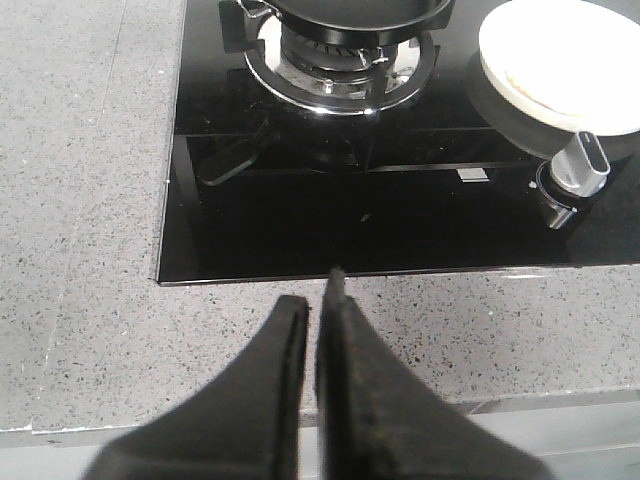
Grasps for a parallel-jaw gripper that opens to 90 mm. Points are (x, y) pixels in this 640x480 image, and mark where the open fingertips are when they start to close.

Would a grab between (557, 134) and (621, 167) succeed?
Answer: No

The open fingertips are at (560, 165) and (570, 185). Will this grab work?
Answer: No

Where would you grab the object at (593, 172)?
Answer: [[540, 159], [606, 194]]

